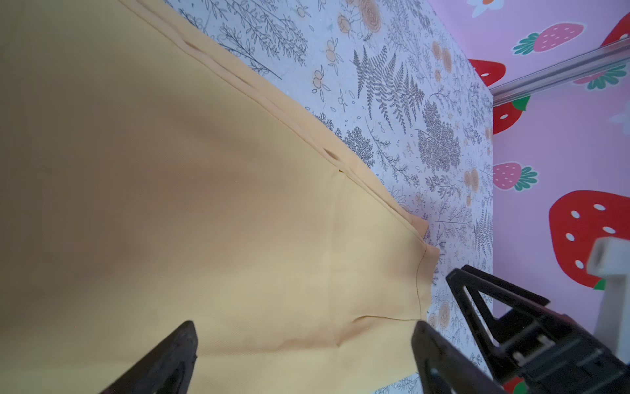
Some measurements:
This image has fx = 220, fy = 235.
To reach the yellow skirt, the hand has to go left.
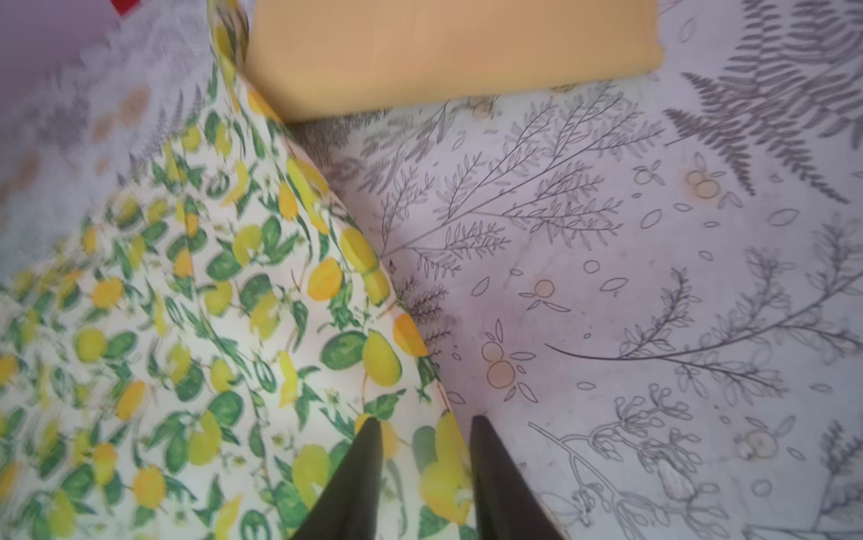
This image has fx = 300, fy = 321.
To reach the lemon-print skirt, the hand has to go left.
